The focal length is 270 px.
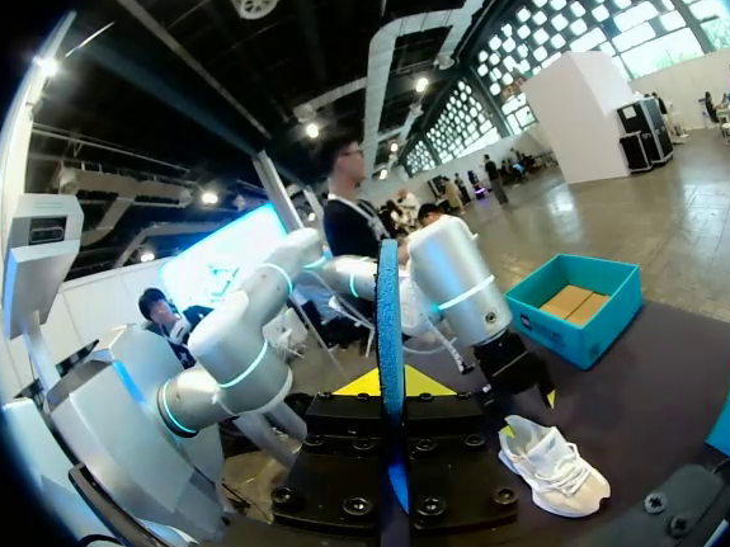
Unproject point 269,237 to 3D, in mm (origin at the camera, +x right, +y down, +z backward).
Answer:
(-710, -258, -1885)

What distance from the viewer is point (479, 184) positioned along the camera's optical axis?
6.829 m

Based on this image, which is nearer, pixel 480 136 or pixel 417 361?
pixel 417 361

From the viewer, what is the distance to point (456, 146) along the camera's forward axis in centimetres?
687.5

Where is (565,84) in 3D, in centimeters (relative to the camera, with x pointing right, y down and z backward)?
(380.7, -378.3, -312.1)

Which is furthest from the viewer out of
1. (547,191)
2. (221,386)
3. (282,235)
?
(547,191)

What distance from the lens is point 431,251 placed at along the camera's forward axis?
36.3cm

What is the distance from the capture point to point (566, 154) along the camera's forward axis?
4.203 metres

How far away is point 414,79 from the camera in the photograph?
5.472 meters

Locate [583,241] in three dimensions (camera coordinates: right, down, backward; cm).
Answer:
(255.9, -37.2, -236.9)

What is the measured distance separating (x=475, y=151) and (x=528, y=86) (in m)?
2.696

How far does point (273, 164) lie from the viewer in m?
6.068

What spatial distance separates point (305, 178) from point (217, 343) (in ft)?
24.299

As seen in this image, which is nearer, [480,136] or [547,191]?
[547,191]

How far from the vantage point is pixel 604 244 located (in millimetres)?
2017

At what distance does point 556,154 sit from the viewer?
14.655ft

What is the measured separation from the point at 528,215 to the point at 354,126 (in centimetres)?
487.9

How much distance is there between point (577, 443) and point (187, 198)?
701.0cm

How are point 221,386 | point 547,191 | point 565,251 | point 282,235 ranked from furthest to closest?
1. point 547,191
2. point 565,251
3. point 282,235
4. point 221,386

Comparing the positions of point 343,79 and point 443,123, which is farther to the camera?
point 443,123

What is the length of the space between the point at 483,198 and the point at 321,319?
5.680 meters

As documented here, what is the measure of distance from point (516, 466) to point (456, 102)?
27.340 feet

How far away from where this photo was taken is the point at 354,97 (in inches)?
210.11
